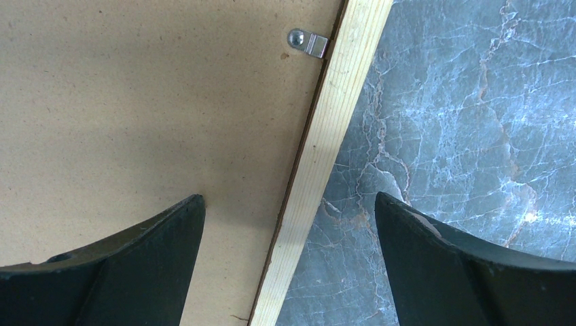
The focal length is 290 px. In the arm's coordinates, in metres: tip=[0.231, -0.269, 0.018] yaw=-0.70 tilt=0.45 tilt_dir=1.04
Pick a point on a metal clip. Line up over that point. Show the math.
Metal clip: at (305, 41)
Spot straight below the gripper: (288, 200)
Gap right in the image ≈ 0.007 m
Gap up in the image ≈ 0.075 m
Image right, in the arm's axes = (cos(yaw), sin(yaw)) = (cos(-0.70), sin(-0.70)) = (0.765, -0.644)
Image up, in the arm's axes = (-sin(yaw), cos(yaw)) = (0.644, 0.765)
Move = gap right · image right + gap up · image up = 0.007 · (0.765, -0.644) + 0.075 · (0.644, 0.765) = (0.054, 0.053) m
Target = tip + move = (0.231, -0.269) + (0.054, 0.053) = (0.285, -0.216) m
Length of the move = √(0.054² + 0.053²) = 0.076 m
Lined up before the move (within 0.02 m)? 0.076 ≥ 0.02, so no
